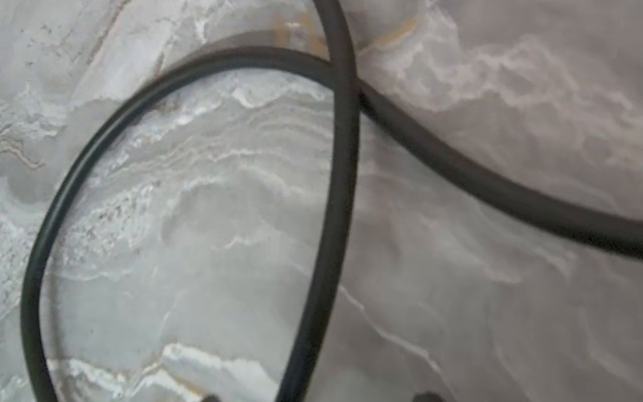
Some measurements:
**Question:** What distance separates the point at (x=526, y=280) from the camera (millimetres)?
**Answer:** 96 millimetres

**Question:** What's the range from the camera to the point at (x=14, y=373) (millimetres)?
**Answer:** 184 millimetres

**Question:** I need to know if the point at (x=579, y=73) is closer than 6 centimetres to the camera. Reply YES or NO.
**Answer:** NO

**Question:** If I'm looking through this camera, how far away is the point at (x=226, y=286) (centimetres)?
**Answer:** 13.5 centimetres

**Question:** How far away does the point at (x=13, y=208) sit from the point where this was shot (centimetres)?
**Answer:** 19.0 centimetres

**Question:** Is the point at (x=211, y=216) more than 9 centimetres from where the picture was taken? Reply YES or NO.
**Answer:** YES

